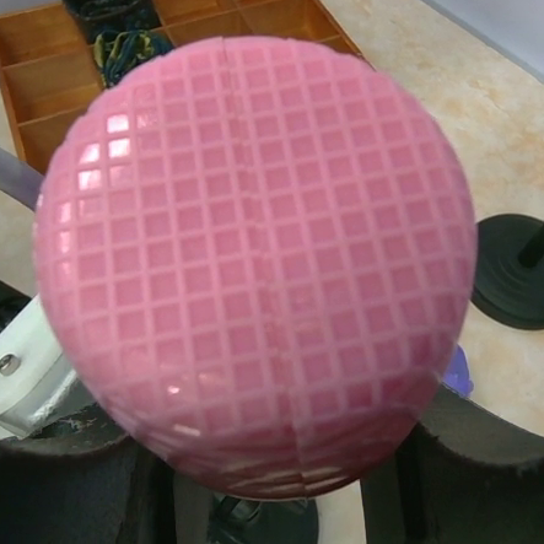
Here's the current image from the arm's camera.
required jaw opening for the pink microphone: 54 millimeters
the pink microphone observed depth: 58 millimeters
